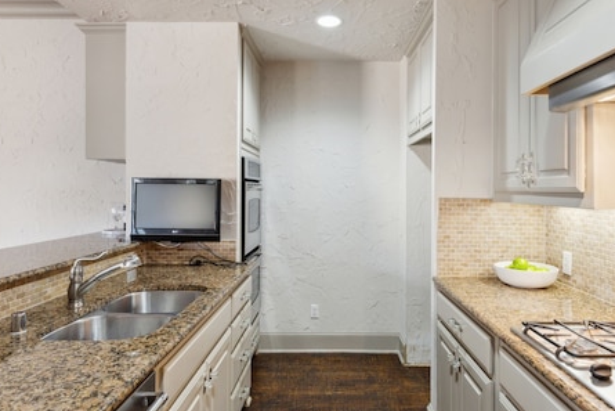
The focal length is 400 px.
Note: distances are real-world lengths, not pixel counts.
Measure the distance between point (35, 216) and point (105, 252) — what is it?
156 centimetres

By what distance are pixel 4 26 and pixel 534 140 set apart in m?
3.67

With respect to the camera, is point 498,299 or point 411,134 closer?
point 498,299

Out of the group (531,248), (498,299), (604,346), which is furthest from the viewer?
(531,248)

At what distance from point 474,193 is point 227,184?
1538mm

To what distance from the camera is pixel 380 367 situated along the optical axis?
3222mm

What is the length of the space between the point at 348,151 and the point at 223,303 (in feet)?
6.15

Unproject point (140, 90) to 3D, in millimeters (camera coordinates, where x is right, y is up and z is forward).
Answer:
(-1079, 750, 2662)

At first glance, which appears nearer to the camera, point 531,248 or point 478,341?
point 478,341

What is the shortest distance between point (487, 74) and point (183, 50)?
1.89m

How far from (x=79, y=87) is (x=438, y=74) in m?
2.64

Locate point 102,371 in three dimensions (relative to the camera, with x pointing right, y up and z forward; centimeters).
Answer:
(-56, -46, 119)

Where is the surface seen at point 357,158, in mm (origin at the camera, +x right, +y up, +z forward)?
(436, 410, 3442)

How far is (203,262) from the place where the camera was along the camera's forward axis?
266cm

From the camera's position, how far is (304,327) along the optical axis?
11.6 ft

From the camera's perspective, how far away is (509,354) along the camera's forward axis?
55.5 inches

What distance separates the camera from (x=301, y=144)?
3.48m

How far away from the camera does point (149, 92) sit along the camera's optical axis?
266 centimetres

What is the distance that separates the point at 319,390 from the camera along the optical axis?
289 centimetres

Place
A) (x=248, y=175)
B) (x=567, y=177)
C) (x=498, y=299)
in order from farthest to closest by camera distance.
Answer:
(x=248, y=175)
(x=498, y=299)
(x=567, y=177)

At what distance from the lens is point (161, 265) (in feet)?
8.81

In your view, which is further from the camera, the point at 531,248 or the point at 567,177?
the point at 531,248

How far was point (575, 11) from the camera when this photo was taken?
1.26m
